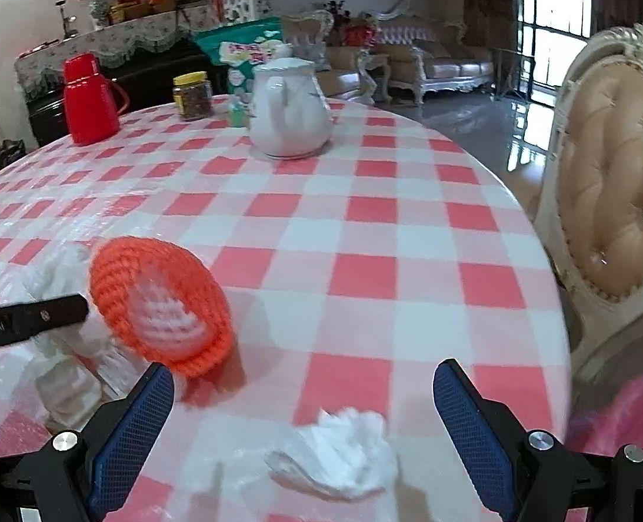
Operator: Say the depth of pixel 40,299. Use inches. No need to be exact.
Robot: 7 in.
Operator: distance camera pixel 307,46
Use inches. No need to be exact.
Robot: 115 in.
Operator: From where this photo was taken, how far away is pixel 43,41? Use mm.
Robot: 1662 mm.
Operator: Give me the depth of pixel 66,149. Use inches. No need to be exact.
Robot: 30 in.
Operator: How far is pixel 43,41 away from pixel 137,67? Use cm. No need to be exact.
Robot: 83 cm.
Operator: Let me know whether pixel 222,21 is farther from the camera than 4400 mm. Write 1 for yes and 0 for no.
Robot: 0
